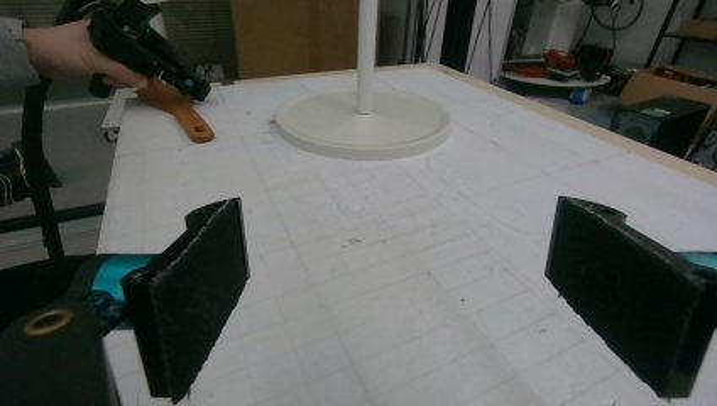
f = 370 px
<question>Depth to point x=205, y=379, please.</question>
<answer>17.3 cm</answer>
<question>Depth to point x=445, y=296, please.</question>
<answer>21.9 cm</answer>
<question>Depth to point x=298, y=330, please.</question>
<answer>19.7 cm</answer>
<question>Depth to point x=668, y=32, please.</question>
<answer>275.9 cm</answer>
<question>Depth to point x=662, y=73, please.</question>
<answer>251.9 cm</answer>
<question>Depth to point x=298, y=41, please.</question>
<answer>174.7 cm</answer>
